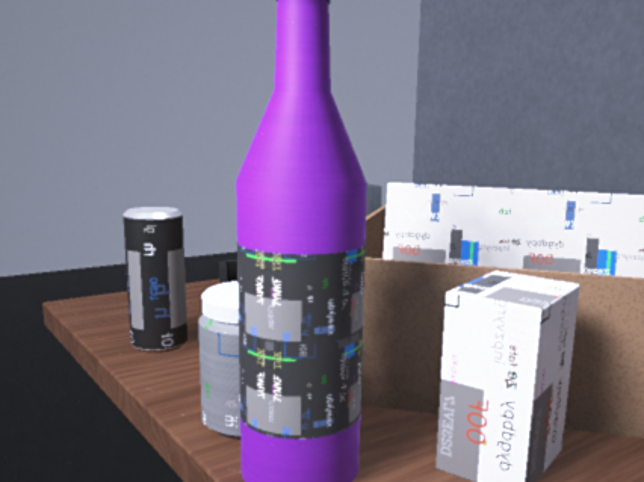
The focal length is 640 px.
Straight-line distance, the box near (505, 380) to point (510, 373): 5 mm.
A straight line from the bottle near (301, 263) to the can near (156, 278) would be 292 mm long.
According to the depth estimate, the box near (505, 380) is 372 mm from the camera.
